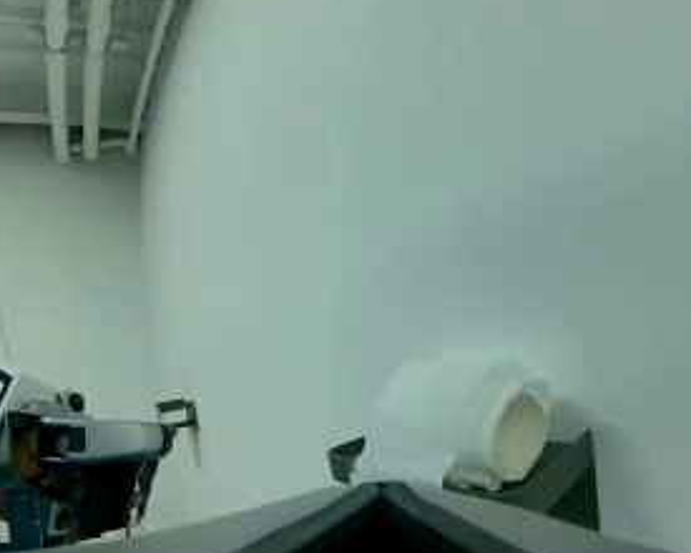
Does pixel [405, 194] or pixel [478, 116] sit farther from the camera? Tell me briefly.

I'd go with pixel [405, 194].

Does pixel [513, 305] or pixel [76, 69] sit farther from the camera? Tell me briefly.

I'd go with pixel [76, 69].

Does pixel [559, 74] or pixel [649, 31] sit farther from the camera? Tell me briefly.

I'd go with pixel [559, 74].

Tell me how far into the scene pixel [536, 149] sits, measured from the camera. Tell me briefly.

It's about 22.7 cm away.

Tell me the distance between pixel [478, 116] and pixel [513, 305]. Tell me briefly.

About 14.4 cm apart.

